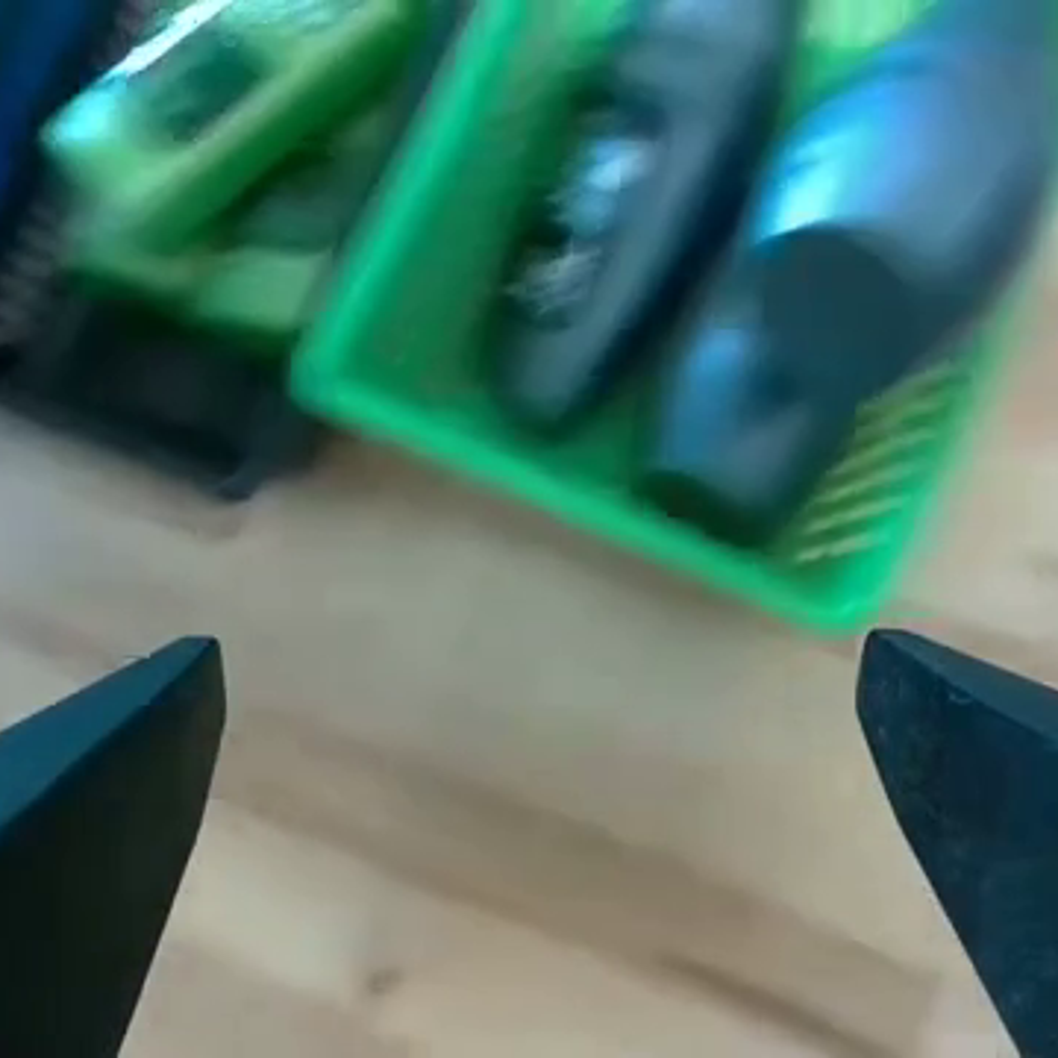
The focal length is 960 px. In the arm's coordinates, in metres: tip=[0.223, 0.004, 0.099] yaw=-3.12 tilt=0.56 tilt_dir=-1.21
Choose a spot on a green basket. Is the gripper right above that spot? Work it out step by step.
Green basket: at (392, 362)
Where the gripper would land: (624, 689)
Gap right in the picture ~ -0.044 m
Gap up in the picture ~ 0.066 m
Picture right, in the arm's axes = (cos(yaw), sin(yaw)) = (cos(-3.12), sin(-3.12)) = (-1.000, -0.022)
Picture up, in the arm's axes = (-sin(yaw), cos(yaw)) = (0.022, -1.000)
Move = gap right * picture right + gap up * picture up = -0.044 * (-1.000, -0.022) + 0.066 * (0.022, -1.000) = (0.045, -0.065) m
New position = tip + move = (0.223, 0.004) + (0.045, -0.065) = (0.268, -0.061) m
Distance to move = sqrt(0.045**2 + (-0.065)**2) = 0.079 m
Lined up (within 0.02 m)? 0.079 >= 0.02, so no
